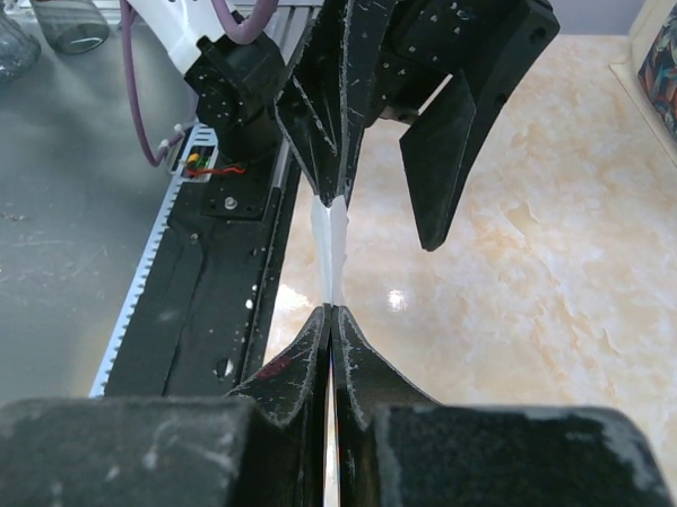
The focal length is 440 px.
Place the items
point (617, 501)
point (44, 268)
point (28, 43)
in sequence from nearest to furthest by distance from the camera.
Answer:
1. point (617, 501)
2. point (44, 268)
3. point (28, 43)

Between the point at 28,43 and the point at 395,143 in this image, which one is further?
the point at 28,43

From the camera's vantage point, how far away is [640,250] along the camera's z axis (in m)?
0.433

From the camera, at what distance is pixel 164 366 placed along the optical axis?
396 mm

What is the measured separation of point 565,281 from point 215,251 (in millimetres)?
350

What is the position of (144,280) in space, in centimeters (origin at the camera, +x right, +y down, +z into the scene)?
(-19.6, 2.7, 44.7)

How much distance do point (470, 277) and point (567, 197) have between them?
151 mm

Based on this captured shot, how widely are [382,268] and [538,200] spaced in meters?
0.189

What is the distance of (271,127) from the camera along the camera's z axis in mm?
503

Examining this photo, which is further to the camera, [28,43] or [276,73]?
[28,43]

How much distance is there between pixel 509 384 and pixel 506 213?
0.182 m

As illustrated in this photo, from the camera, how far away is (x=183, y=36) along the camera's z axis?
38.5cm

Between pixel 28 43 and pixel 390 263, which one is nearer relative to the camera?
pixel 390 263

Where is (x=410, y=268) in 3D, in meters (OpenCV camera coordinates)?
(0.072, 0.015, 0.441)

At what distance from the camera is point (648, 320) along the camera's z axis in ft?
1.299

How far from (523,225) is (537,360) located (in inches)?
5.73

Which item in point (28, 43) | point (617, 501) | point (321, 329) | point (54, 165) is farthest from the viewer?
point (28, 43)

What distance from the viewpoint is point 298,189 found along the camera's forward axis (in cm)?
50.3

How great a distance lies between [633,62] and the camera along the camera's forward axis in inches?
21.37

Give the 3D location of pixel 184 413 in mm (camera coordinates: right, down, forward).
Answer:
(-12, 12, 33)

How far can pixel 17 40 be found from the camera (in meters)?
0.627

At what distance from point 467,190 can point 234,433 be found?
48.5 cm

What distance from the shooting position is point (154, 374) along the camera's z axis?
39.3cm
